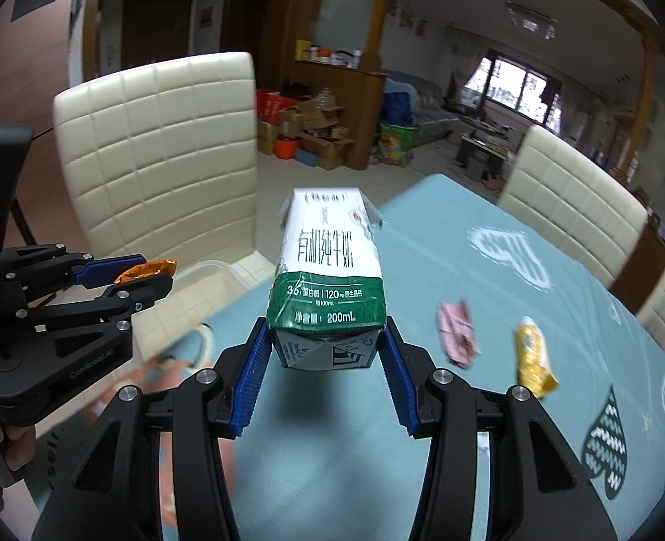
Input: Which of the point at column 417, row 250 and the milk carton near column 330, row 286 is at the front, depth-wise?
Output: The milk carton near column 330, row 286.
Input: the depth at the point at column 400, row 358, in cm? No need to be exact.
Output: Approximately 9 centimetres.
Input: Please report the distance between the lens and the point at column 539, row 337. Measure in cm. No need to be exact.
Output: Approximately 22 centimetres.
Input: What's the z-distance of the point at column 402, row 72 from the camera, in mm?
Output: Approximately 3278 millimetres.
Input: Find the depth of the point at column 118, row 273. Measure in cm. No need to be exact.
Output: Approximately 14 centimetres.
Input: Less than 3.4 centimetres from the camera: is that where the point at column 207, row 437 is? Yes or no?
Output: No.
